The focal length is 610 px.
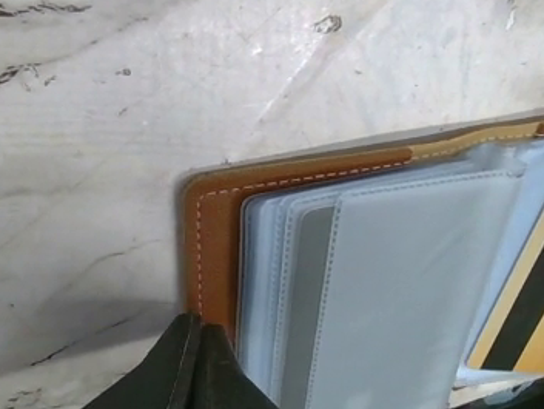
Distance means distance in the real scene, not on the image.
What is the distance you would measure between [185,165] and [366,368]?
0.277 ft

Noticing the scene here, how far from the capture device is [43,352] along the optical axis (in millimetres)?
138

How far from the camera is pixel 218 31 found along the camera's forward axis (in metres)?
0.122

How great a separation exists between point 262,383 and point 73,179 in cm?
7.7

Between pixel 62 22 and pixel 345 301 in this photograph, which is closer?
pixel 62 22

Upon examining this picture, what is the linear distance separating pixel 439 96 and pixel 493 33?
19 millimetres

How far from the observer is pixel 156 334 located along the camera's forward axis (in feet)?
0.497

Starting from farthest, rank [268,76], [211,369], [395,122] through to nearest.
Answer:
1. [395,122]
2. [268,76]
3. [211,369]

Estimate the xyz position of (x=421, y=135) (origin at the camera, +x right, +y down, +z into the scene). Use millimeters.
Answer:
(38, -17, 160)

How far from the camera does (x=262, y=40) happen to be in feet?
0.418

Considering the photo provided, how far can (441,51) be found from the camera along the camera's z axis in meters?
0.150

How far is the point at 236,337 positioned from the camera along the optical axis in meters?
0.155

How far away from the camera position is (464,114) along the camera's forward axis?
0.163 metres

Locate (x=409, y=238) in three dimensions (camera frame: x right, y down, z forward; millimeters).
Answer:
(35, 9, 157)

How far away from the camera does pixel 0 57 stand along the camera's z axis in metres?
0.105

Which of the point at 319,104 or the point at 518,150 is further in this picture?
the point at 518,150

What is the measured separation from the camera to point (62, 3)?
0.106 meters

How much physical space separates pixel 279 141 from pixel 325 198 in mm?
17

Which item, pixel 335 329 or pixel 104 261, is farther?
pixel 335 329

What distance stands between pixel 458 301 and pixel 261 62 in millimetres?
94

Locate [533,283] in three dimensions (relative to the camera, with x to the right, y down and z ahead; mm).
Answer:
(82, 25, 195)

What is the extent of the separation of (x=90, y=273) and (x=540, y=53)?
12.7cm

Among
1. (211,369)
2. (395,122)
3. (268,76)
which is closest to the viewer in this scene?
(211,369)
